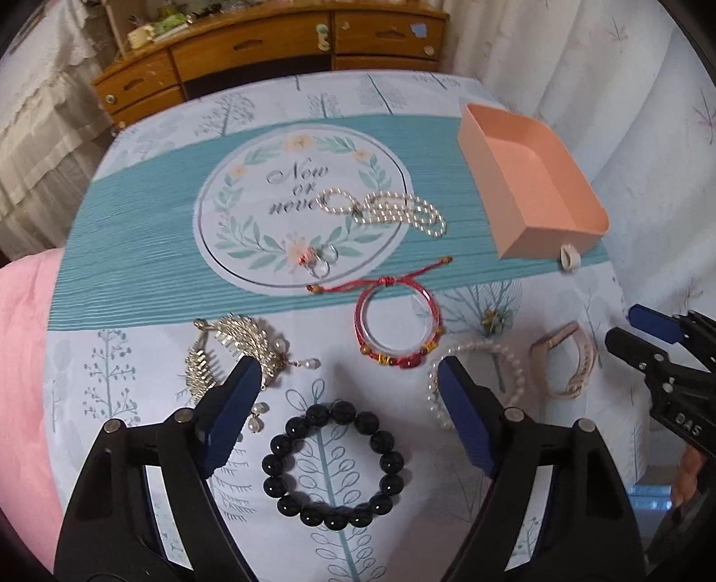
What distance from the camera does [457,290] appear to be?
0.658 feet

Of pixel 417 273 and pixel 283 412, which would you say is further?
pixel 417 273

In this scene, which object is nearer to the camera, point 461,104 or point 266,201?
point 266,201

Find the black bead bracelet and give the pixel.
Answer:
(333,464)

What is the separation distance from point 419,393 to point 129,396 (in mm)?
226

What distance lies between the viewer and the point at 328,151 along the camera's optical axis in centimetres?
25.4

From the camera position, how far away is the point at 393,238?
0.216 m

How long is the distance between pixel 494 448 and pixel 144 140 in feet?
1.637

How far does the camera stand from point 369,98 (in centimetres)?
30.2

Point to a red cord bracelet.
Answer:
(398, 329)

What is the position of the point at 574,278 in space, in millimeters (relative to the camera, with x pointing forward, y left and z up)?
(210, -213, 10)

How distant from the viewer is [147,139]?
10.87 inches

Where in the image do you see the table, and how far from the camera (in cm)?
(133,367), 16.4 cm

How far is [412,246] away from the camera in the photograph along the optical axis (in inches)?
8.42

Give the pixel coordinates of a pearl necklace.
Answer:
(389, 210)

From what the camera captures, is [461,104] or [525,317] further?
[461,104]

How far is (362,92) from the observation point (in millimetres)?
310

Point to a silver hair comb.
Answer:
[252,340]

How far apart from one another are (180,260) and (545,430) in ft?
0.862

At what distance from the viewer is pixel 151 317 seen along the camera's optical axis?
0.593 feet

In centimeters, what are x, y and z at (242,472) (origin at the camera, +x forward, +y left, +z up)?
(14.5, 7.7, -12.4)

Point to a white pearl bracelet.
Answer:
(488,372)

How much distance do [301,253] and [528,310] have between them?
19.0 centimetres
